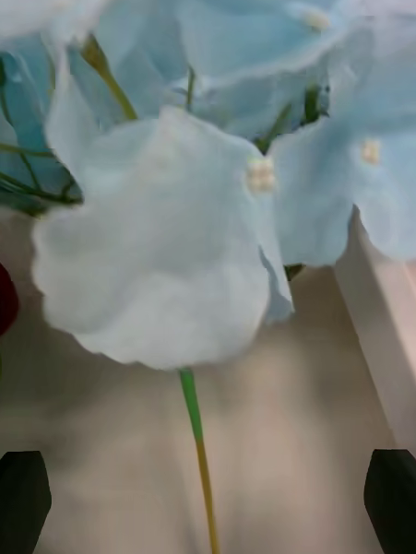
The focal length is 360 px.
<question>What is the depth value of point (x=231, y=397)?</question>
<answer>Around 5.6 inches.</answer>
<question>Are the camera and point (x=303, y=309) separated by more than 10 inches? Return a boolean.</question>
<answer>False</answer>
<question>What distance is point (x=230, y=438) from the camera at?</question>
<answer>Around 5.5 inches.</answer>
